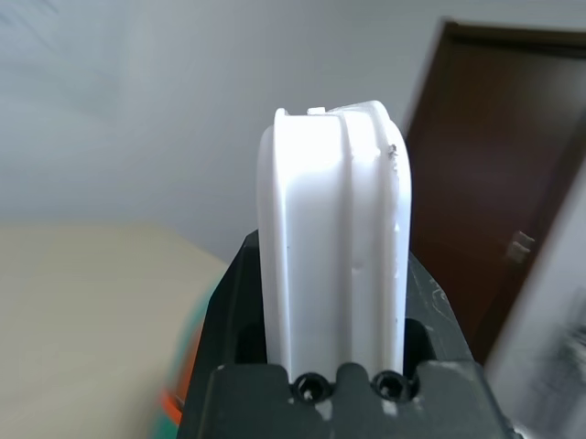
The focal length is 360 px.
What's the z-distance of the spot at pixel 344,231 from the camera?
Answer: approx. 2.9 inches
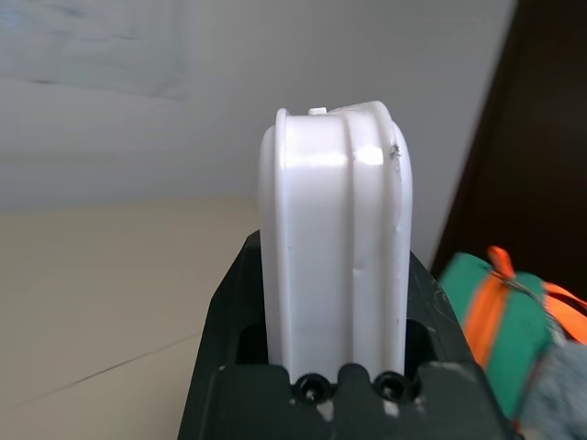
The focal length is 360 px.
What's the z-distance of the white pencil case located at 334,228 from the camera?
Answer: approx. 2.5 inches
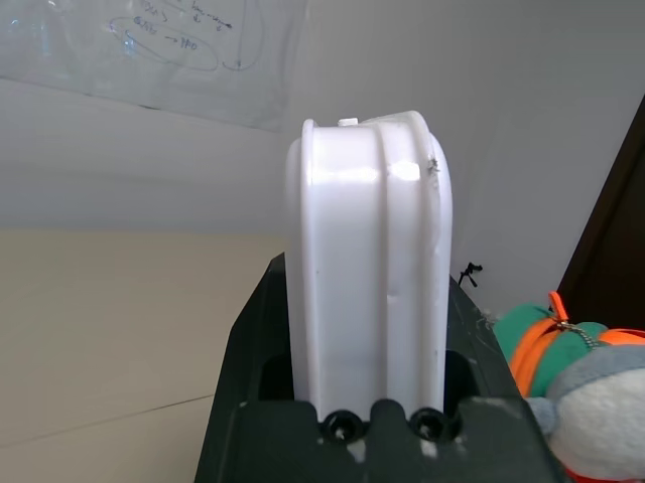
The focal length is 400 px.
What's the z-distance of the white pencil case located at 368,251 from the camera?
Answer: approx. 2.6 inches
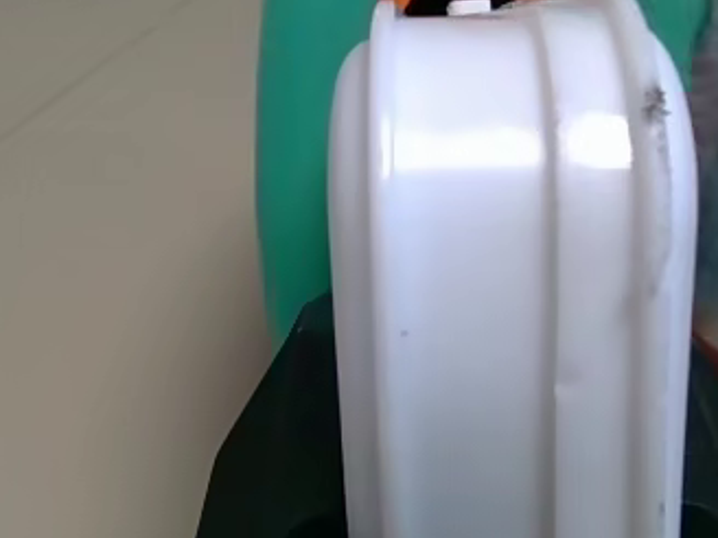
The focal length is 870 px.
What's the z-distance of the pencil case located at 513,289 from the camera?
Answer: approx. 2.8 inches
